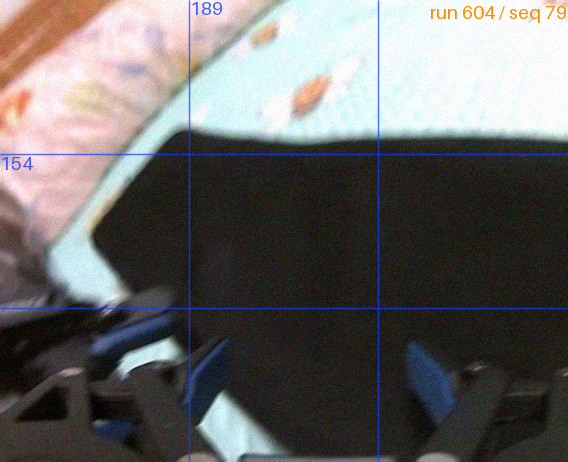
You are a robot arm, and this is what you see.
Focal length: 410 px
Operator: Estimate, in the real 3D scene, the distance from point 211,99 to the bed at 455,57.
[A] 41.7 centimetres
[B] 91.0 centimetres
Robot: [A] 41.7 centimetres
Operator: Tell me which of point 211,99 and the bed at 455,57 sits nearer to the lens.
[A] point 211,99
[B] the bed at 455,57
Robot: [B] the bed at 455,57
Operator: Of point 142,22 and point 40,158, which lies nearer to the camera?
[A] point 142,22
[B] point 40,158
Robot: [B] point 40,158
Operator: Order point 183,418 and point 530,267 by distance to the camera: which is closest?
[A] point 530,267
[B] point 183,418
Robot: [B] point 183,418
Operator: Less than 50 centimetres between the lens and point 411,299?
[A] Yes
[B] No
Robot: [A] Yes
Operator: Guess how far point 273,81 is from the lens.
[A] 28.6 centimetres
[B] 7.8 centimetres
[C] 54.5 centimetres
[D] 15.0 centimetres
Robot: [C] 54.5 centimetres
